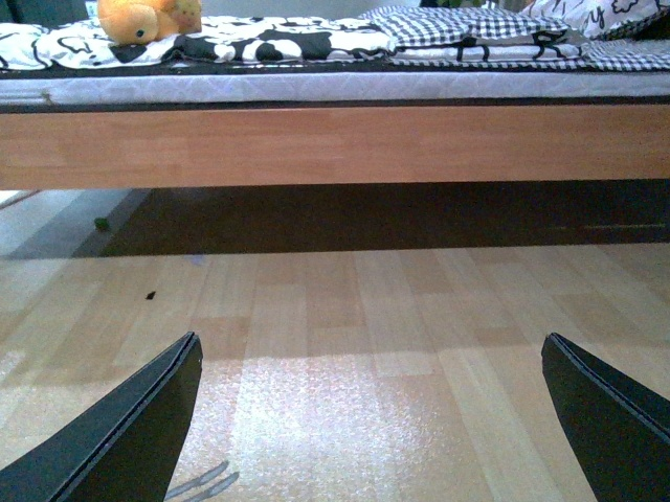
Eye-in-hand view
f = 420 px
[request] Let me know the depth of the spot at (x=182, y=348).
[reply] Roughly 3.6 inches from the viewpoint.
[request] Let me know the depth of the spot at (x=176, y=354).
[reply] Roughly 3.5 inches from the viewpoint.
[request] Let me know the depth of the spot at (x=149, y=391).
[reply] Roughly 3.1 inches from the viewpoint.
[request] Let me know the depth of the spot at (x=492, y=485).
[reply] Roughly 23.8 inches from the viewpoint.
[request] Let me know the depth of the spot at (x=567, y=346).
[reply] Roughly 3.7 inches from the viewpoint.
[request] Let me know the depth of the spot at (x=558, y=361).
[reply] Roughly 3.7 inches from the viewpoint.
